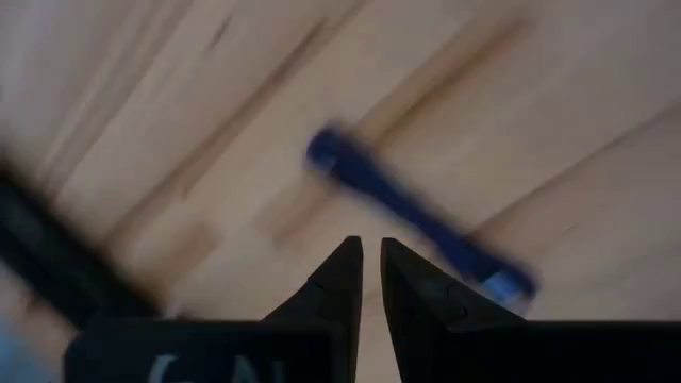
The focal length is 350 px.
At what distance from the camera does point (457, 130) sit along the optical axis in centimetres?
19.1

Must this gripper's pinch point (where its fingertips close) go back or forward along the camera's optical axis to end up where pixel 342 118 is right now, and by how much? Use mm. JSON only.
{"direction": "forward", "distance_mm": 94}

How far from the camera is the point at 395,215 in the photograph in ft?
0.713

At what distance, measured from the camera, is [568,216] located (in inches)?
7.64

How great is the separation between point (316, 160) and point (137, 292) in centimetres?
20.3

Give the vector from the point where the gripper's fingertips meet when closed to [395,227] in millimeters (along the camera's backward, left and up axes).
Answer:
(-111, -23, -2)

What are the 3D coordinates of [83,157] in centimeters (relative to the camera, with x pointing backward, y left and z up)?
(-25.9, 19.7, 2.8)

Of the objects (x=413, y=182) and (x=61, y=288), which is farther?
(x=61, y=288)

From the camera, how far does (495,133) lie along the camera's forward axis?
18.8 cm

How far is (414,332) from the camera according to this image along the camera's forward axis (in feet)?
0.237

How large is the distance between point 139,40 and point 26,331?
331 millimetres

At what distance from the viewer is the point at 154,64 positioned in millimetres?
219

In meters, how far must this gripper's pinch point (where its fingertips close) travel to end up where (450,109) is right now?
0.114

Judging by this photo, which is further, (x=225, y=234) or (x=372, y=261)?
(x=225, y=234)

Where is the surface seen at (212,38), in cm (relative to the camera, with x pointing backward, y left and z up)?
(-20.4, 7.8, 9.3)

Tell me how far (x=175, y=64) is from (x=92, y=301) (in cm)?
21.4

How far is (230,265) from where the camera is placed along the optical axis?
0.865ft

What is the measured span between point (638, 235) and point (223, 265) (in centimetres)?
26.9

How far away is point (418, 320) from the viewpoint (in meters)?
0.070

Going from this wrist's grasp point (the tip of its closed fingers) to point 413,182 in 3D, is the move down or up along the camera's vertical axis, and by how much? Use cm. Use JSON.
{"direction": "up", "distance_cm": 2.6}

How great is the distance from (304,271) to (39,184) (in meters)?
0.230

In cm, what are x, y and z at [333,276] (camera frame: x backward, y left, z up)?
(-7.6, 0.2, -1.8)

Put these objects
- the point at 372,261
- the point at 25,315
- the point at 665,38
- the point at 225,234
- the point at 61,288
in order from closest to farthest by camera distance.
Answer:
the point at 665,38 < the point at 372,261 < the point at 225,234 < the point at 61,288 < the point at 25,315

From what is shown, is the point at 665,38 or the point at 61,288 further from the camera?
the point at 61,288

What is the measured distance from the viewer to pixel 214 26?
0.660 feet

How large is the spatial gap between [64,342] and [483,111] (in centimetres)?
42.6

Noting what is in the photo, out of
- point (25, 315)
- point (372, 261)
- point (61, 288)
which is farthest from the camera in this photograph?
point (25, 315)
